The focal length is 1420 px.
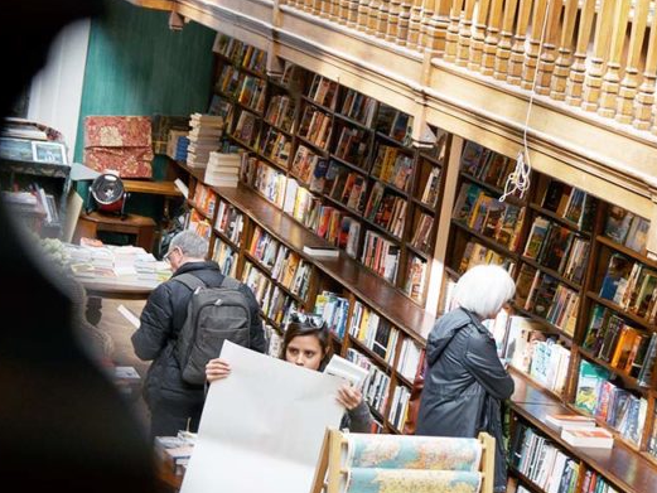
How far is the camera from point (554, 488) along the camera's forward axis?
738cm

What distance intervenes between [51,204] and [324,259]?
201 centimetres

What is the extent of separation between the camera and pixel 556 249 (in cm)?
807

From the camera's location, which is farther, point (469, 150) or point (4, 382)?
point (469, 150)

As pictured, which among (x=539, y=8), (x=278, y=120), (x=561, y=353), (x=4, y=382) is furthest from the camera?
(x=278, y=120)

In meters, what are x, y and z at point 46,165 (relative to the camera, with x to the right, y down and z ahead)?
(-1.93, -0.55, 9.82)

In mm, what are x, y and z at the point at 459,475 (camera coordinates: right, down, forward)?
(458, 803, 4934)

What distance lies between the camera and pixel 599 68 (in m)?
5.89

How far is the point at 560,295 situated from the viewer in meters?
7.98

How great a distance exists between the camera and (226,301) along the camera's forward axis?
669cm

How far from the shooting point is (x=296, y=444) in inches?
216

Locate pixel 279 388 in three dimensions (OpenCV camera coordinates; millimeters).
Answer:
(-191, 554, 5525)

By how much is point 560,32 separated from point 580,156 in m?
0.65

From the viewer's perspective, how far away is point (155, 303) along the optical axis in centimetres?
680

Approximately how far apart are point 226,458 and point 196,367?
49.8 inches

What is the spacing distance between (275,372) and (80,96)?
1023 centimetres

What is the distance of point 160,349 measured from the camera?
6.88 metres

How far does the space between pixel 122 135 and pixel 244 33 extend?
4565mm

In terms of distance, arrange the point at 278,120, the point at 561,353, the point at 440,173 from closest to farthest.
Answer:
the point at 561,353 < the point at 440,173 < the point at 278,120

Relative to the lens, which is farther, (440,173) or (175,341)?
(440,173)

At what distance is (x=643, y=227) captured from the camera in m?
7.24

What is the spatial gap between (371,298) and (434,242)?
578 mm

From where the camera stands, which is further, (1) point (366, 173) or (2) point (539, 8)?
(1) point (366, 173)
